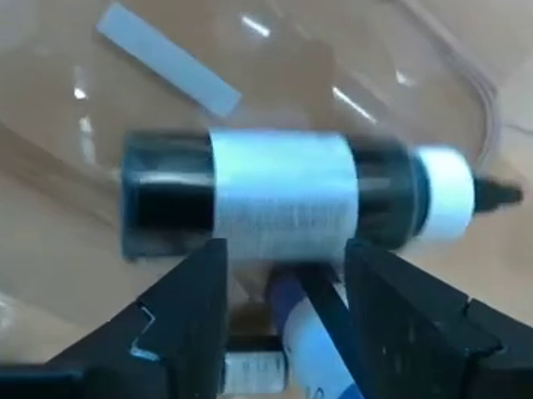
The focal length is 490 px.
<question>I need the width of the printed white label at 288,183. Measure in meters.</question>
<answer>The printed white label at 288,183: about 0.039 meters.</answer>
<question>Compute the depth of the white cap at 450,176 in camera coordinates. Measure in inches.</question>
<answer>Depth: 5.6 inches.</answer>
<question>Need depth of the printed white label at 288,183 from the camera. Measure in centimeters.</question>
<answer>13.0 centimeters or so.</answer>
